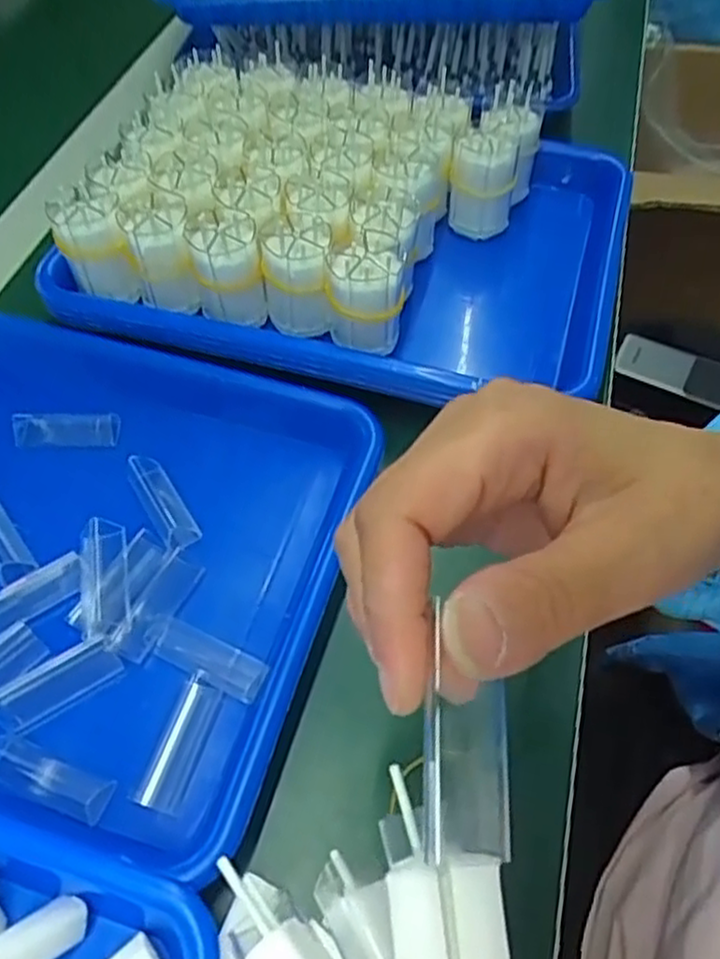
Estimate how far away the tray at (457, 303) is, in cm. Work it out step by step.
Opposite edges: (37, 292), (623, 262)
Physical size ≈ 36.6 cm
Size in the image = √((623 − 37)² + (292 − 262)²) = 587 px
Focal length ≈ 740 px
Distance = focal length × physical size ÷ size in the image = 740 × 36.6 ÷ 587 = 46.1 cm
